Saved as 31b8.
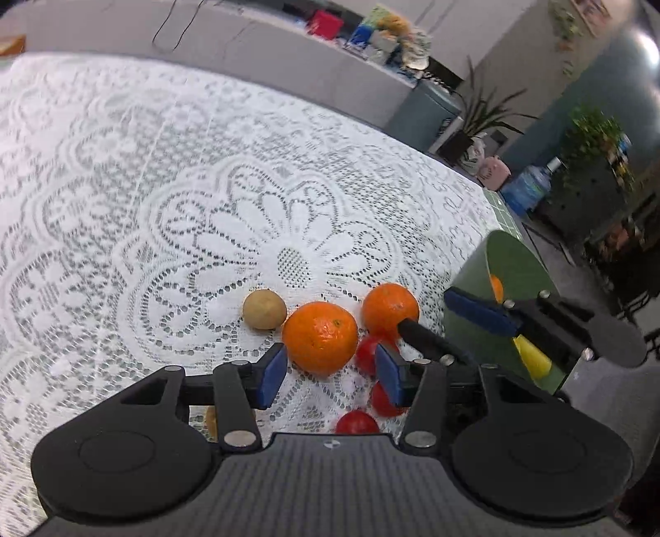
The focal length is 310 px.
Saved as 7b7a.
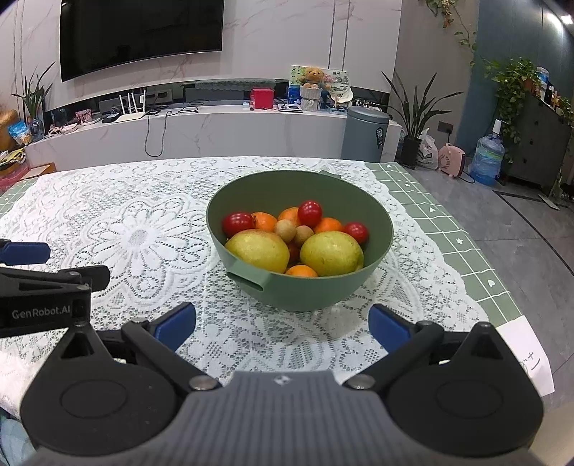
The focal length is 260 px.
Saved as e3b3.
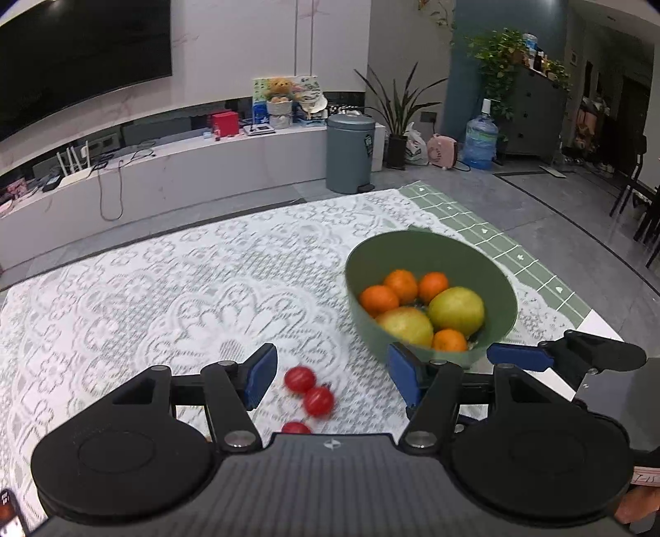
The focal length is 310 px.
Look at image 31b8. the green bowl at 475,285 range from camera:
0.23 m
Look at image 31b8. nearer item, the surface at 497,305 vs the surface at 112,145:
The surface at 497,305
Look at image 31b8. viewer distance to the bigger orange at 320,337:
0.17 m
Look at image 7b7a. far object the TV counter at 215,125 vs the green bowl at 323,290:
The TV counter
